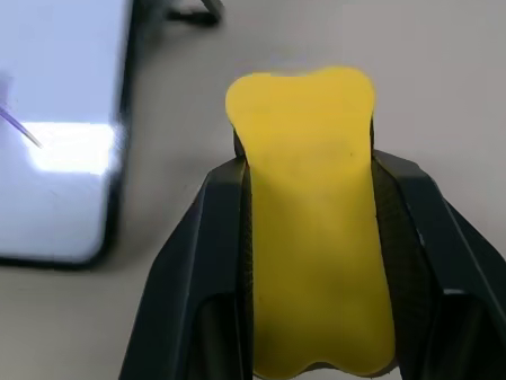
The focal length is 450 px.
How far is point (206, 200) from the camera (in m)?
0.075
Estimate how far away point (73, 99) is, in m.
0.172
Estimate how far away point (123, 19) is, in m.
0.177
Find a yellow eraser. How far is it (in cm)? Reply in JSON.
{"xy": [308, 187], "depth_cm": 9.0}
